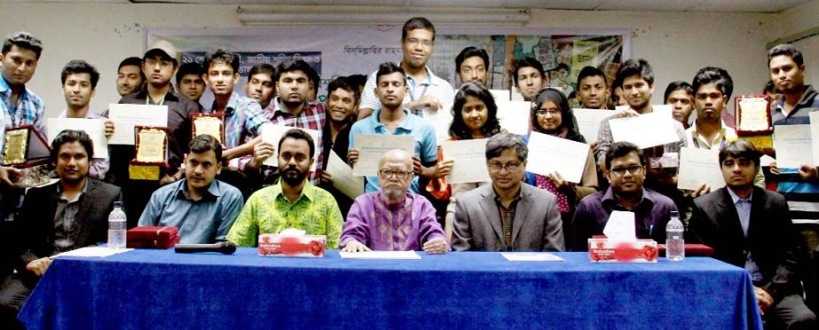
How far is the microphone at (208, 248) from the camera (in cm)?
290.2
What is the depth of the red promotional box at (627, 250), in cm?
275.2
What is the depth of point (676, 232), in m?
2.875
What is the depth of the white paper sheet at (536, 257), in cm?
289.6
